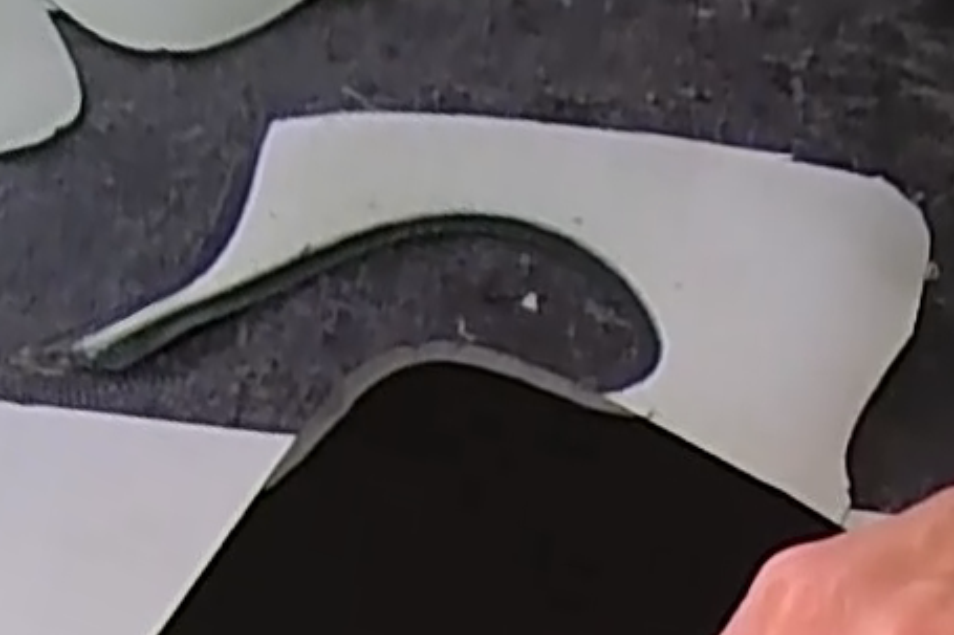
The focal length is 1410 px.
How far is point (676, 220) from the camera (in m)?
0.34
